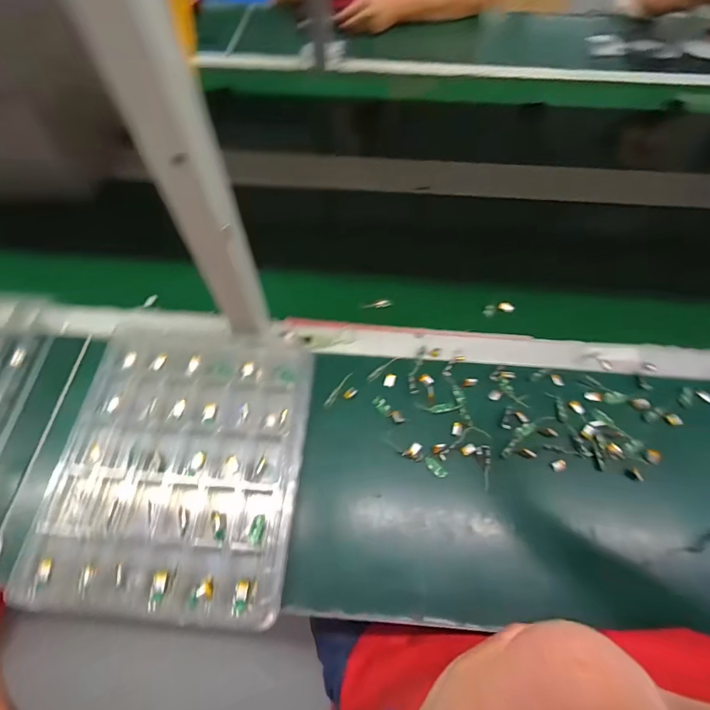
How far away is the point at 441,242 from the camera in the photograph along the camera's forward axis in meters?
0.903

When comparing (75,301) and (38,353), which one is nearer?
(38,353)

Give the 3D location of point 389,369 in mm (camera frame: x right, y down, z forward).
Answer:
(45, 19, 522)

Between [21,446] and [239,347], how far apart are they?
285 mm

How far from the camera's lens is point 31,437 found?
1.585 feet

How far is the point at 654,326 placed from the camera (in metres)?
0.587

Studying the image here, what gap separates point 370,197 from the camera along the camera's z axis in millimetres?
944

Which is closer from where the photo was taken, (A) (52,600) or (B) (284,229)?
(A) (52,600)

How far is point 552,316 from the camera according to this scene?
74.5cm

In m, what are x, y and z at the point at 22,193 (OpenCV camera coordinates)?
(-0.538, -0.261, 0.642)

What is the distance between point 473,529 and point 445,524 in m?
0.031

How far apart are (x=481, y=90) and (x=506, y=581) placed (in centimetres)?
107.4

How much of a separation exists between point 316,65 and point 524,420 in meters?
0.881

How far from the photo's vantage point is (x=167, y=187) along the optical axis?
0.325 m

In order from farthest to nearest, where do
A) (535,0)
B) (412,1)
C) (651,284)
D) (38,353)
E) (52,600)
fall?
(535,0) → (412,1) → (651,284) → (38,353) → (52,600)

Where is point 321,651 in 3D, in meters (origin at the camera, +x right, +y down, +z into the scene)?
(-0.047, 0.413, 0.554)

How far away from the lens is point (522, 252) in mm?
790

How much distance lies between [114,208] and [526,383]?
764mm

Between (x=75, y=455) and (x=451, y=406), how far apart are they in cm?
42.8

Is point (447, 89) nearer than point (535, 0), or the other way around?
point (447, 89)

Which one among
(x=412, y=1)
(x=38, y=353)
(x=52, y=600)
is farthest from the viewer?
(x=412, y=1)

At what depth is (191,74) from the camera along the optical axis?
280 mm

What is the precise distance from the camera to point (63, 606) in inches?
14.33
